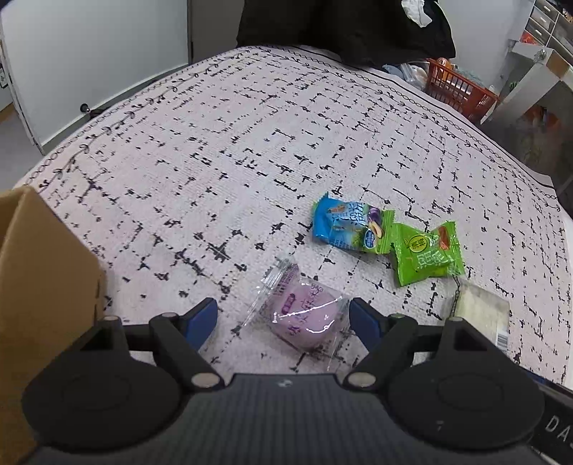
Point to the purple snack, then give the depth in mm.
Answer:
[304, 318], 141 mm

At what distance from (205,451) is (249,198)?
185mm

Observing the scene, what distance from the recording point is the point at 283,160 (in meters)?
0.232

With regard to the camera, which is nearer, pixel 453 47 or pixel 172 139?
pixel 172 139

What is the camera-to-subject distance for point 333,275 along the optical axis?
0.585ft

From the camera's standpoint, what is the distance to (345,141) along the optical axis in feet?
0.839

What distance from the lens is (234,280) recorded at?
0.170m

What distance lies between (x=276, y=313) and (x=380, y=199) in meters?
0.136

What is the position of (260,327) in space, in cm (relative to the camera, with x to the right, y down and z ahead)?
(-1.4, 5.4, 15.6)

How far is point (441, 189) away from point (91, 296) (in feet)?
1.015

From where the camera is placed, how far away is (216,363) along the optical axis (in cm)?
14.0

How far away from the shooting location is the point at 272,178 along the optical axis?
22.0 centimetres

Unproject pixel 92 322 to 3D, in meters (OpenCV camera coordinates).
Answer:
(-0.112, 0.049, 0.121)

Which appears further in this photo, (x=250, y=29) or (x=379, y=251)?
(x=250, y=29)

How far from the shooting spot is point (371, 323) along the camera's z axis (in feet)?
0.363

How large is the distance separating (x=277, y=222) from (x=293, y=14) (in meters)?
0.380

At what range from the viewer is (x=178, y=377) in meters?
0.063

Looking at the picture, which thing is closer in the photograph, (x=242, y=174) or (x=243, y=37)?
(x=242, y=174)
